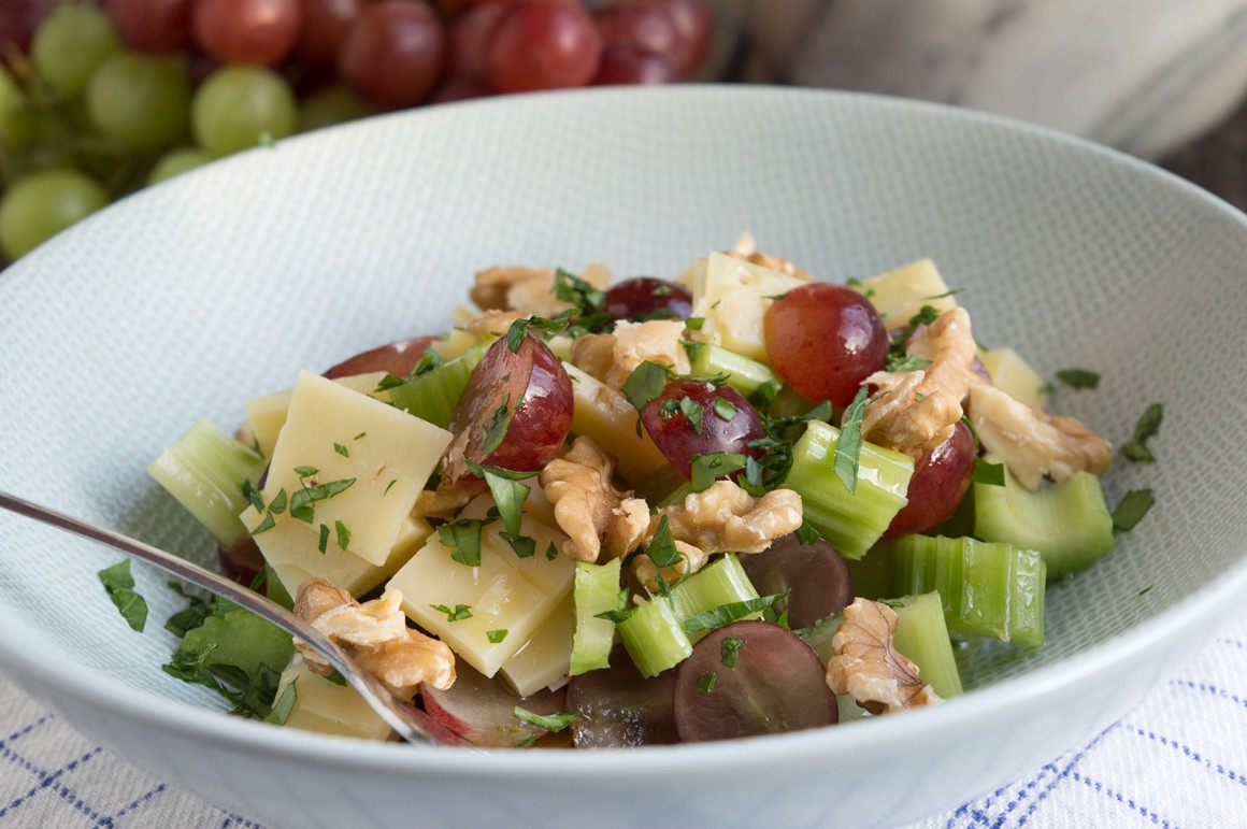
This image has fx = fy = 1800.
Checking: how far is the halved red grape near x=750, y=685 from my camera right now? ~241 mm.
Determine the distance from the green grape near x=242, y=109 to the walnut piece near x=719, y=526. ~179 mm.
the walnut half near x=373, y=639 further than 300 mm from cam No.
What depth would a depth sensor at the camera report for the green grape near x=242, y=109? ~383 mm.
